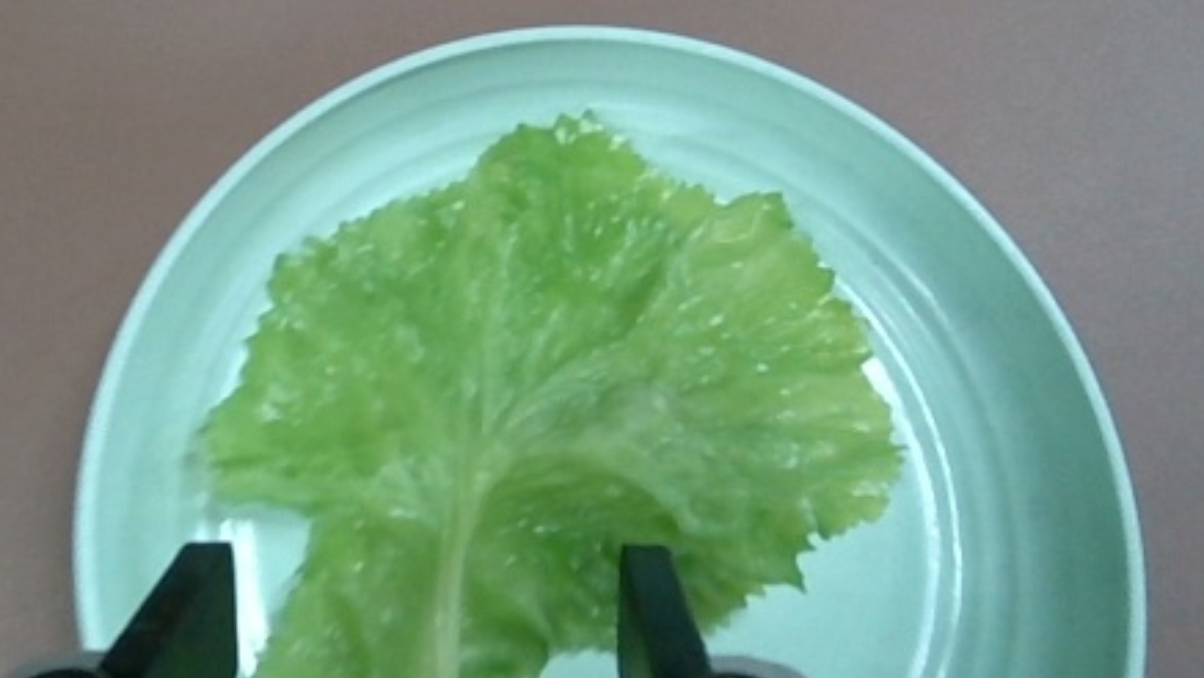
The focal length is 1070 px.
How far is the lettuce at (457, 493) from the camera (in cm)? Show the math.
Real span ≈ 13.5 cm
Edge pixels: (256, 670), (784, 206)
Span in the image = √((784 − 256)² + (670 − 206)²) = 703 px
Depth = focal length × real span / span in the image = 1070 × 13.5 / 703 = 20.5 cm
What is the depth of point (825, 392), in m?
0.20
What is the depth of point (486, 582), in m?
0.20
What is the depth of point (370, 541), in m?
0.20
